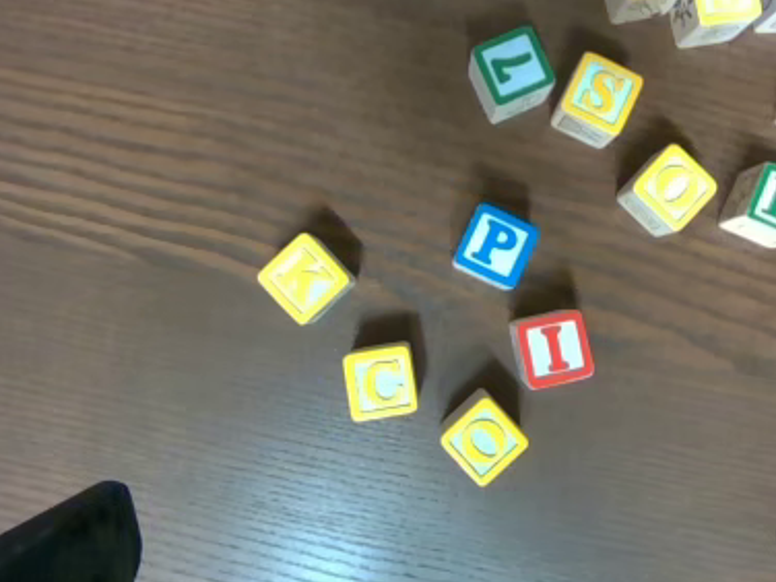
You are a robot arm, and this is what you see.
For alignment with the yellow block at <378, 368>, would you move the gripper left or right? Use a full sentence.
Relative to the gripper, the yellow block at <378, 368> is on the left.
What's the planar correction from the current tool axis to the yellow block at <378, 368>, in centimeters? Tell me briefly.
It's 3.3 cm to the left and 9.1 cm down.
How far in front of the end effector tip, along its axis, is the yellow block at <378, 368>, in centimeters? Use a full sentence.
Ignoring sideways offset, the yellow block at <378, 368> is ahead of the fingertips along the approach axis by 17.9 cm.
